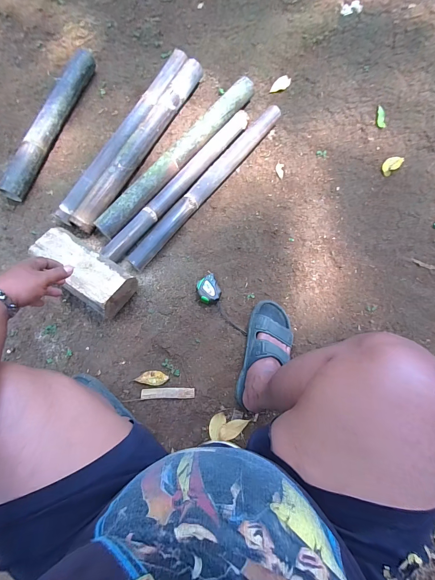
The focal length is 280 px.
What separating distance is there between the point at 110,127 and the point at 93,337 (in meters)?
0.734

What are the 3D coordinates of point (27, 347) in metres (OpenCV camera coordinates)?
(-0.549, 0.166, 0.776)

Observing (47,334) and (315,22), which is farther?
(315,22)

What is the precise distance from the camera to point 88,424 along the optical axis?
1.227 ft

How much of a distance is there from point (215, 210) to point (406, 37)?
0.980 m

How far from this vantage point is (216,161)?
2.951 feet

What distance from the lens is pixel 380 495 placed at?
0.999 ft

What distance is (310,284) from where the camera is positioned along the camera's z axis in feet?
2.773

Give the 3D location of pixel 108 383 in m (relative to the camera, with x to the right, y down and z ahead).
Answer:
(-0.302, 0.259, 0.754)

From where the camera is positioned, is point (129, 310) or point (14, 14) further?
point (14, 14)

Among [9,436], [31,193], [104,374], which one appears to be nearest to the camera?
[9,436]

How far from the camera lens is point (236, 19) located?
1076 millimetres

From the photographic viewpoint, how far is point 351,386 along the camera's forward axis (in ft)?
1.117

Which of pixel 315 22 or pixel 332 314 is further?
pixel 315 22

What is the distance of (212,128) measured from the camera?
90.5 centimetres

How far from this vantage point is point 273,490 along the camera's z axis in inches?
11.35

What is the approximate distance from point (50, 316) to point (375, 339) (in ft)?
2.683

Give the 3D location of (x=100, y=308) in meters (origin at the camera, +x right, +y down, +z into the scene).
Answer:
(-0.298, 0.046, 0.696)

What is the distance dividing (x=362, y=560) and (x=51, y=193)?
110.8 cm

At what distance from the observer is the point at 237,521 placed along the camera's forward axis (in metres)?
0.245

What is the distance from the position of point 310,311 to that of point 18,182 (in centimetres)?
98.2

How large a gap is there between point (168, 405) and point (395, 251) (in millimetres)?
811

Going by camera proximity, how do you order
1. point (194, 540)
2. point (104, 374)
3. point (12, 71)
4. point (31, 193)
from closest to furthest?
point (194, 540) < point (104, 374) < point (31, 193) < point (12, 71)
